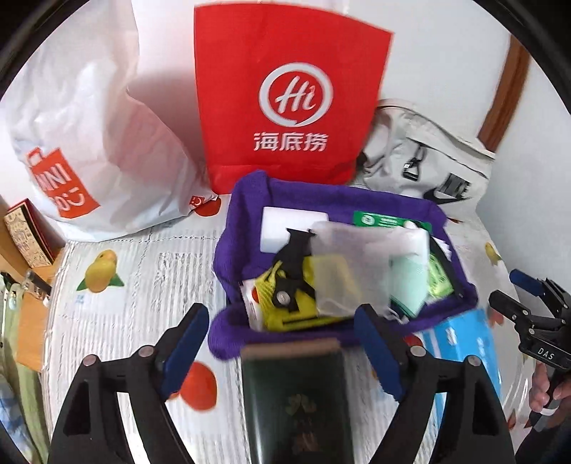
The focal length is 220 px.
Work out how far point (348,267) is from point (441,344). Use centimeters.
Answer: around 15.1 cm
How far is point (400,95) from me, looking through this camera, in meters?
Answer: around 0.312 m
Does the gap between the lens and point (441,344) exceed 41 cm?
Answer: no
